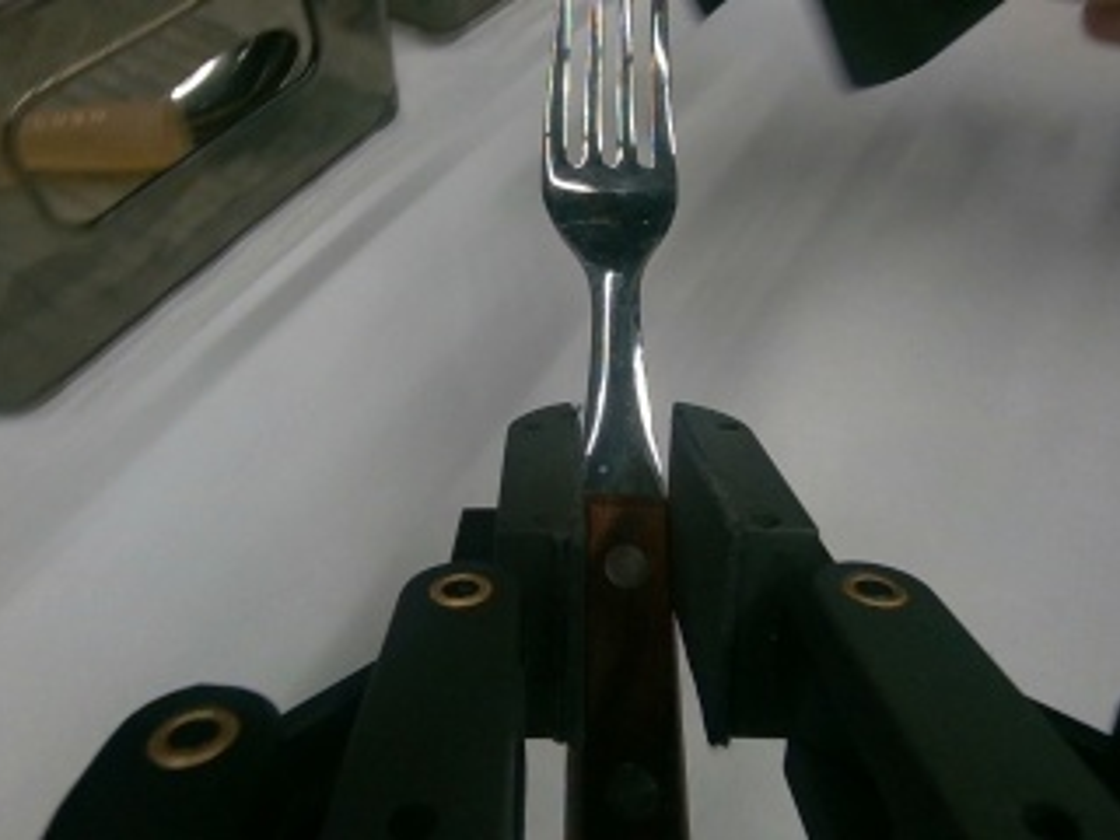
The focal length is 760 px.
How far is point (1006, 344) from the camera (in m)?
0.20
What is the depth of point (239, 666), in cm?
14.8
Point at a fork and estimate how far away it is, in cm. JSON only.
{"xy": [607, 190], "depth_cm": 11.4}
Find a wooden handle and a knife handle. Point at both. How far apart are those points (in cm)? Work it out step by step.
Wooden handle: at (628, 785), depth ≈ 7.5 cm
Knife handle: at (117, 138), depth ≈ 16.6 cm
Difference across the image ≈ 14.3 cm
Depth difference = 16.6 - 7.5 = 9.1 cm
Total distance = √(difference across the image² + depth difference²) = √(14.3² + 9.1²) = 16.9 cm
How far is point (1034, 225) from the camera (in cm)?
22.5
